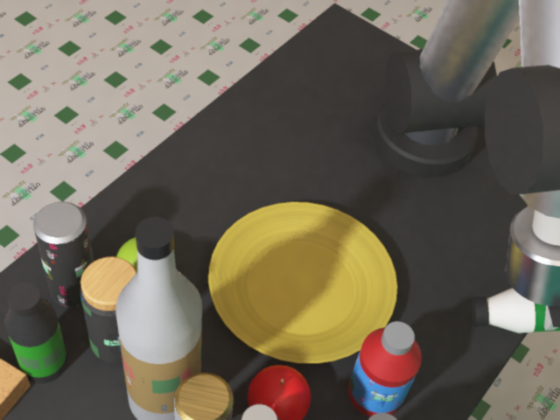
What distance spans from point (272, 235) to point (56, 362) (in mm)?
296

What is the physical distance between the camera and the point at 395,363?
2.704 feet

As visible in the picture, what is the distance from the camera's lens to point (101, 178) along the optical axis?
6.851 ft

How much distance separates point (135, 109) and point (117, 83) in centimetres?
10.9

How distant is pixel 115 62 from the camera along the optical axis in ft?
7.65

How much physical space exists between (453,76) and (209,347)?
0.42m

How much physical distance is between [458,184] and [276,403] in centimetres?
42.3

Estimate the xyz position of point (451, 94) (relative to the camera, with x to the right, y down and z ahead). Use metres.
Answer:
(0.206, -0.139, 1.008)

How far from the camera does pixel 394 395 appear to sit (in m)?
0.86

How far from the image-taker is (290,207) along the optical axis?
1.03 m

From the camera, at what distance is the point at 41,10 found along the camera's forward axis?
95.90 inches

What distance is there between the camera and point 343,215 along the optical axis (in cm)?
103.1

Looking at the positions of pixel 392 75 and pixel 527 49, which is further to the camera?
pixel 392 75

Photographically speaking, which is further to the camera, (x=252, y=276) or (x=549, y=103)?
(x=252, y=276)

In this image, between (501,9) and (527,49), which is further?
(501,9)

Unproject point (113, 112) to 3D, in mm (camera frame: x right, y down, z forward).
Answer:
(-439, -257, 2222)

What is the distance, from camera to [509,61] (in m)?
2.47
